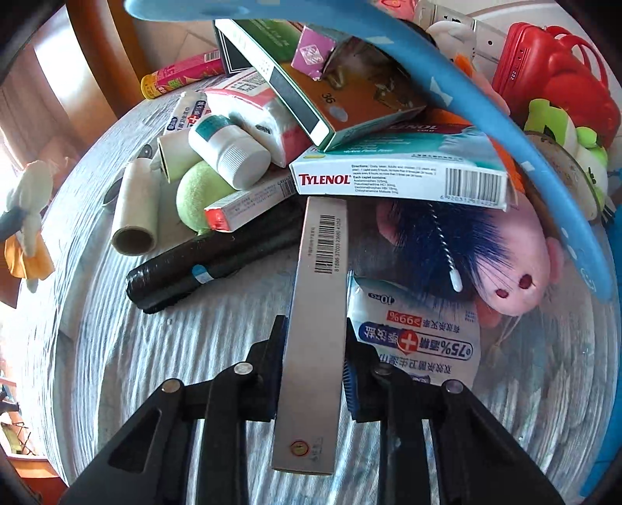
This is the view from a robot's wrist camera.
### Could you estimate how far the pink doll @ <516, 272> is from the camera (mm)?
approx. 80 millimetres

### Tell which is farther away: the spot at <416, 129> or the Tylenol box @ <400, 174>.
the spot at <416, 129>

### Find the real distance, not the image one, between the long grey box @ <318, 302> and the spot at <352, 431>. Answer in mm.
approx. 101 millimetres

### How far away from the viewer does the long grey box @ <318, 302> sit (mm)?
approx. 100 millimetres

### Calculate the distance from the Tylenol box @ <400, 174> to the pink doll @ <516, 272>. Answer in mm.
approx. 72 millimetres

